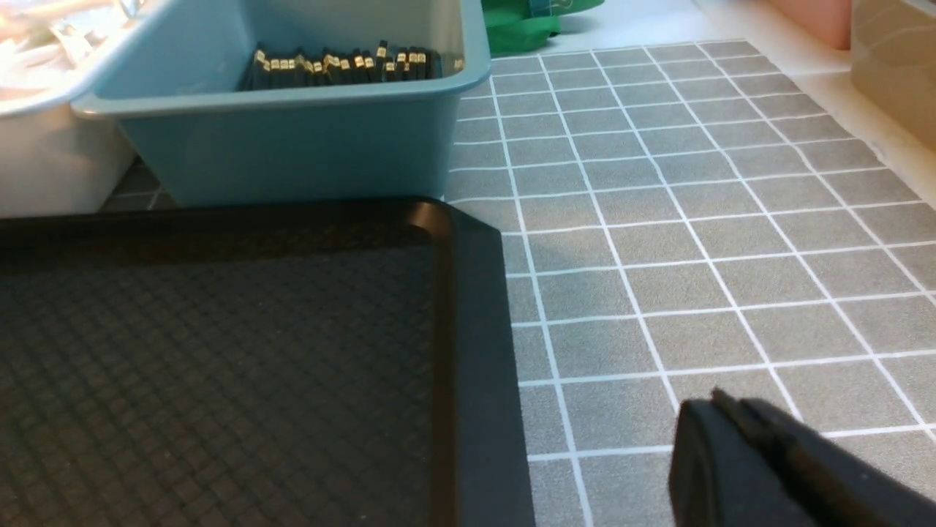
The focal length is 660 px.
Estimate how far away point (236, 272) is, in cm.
38.0
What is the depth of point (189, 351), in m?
0.333
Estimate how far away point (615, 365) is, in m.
0.321
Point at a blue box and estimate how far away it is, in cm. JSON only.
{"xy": [293, 146], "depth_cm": 37.9}
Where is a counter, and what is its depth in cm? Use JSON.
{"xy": [695, 219], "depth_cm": 40.9}
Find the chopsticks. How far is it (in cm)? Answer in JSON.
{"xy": [344, 66], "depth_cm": 57.8}
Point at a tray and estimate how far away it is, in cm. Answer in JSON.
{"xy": [219, 366], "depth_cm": 32.4}
